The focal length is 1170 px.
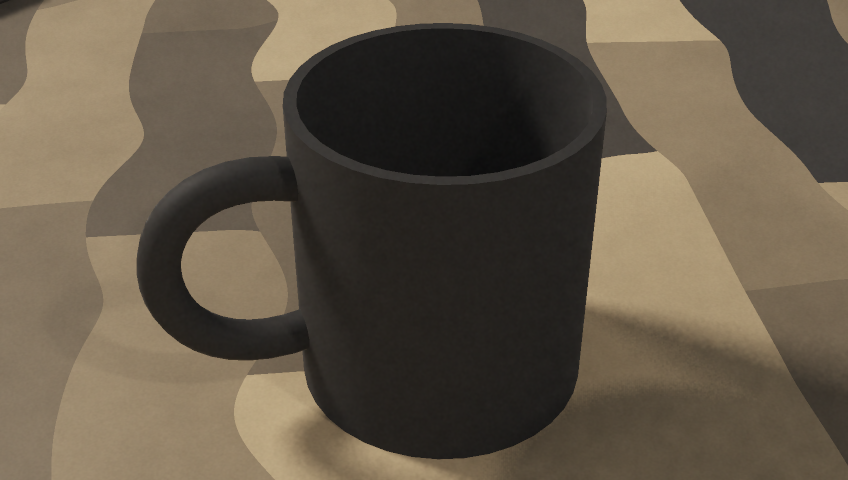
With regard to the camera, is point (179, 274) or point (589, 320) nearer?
point (179, 274)

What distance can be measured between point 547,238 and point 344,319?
0.050 m

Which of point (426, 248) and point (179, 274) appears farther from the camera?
point (179, 274)

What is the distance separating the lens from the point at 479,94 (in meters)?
0.297

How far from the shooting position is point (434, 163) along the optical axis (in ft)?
1.019

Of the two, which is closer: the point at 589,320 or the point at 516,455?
the point at 516,455

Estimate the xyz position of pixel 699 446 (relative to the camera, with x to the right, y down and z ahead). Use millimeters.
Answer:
(67, 50, 282)

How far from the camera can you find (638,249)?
0.346 m

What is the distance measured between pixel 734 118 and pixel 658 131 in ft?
0.096

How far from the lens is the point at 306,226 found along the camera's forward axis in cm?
25.9

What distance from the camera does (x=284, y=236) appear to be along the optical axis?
351mm

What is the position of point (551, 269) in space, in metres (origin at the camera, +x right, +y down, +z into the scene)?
(0.028, 0.006, 0.255)

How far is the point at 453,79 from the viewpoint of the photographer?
29.5 centimetres

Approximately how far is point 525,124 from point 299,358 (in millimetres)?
85

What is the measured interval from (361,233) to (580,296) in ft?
0.198

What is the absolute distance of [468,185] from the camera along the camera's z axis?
0.762 ft

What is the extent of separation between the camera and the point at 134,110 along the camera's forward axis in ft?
1.346
